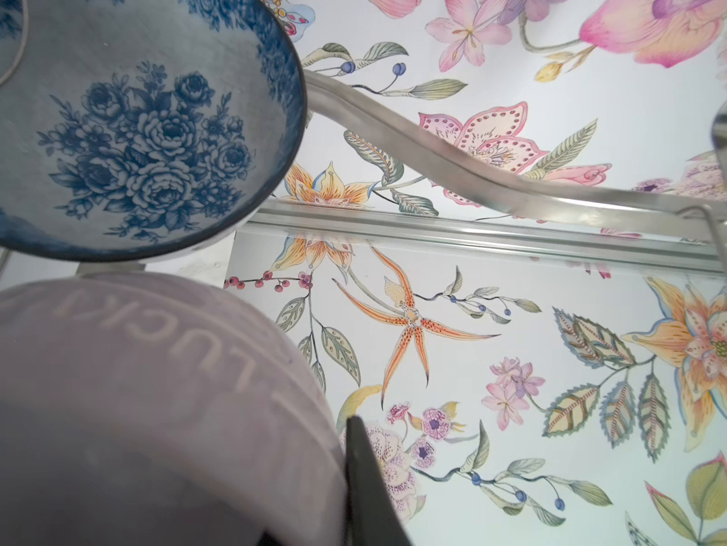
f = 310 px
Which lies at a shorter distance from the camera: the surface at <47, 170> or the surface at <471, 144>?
the surface at <47, 170>
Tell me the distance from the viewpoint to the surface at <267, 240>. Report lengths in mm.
roughly 492 mm
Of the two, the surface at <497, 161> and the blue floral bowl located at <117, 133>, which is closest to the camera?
the blue floral bowl located at <117, 133>
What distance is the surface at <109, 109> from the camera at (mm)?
roughly 119 mm
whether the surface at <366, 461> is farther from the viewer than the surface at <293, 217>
no
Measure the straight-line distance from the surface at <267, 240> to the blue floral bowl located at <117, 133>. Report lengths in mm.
roughly 376 mm
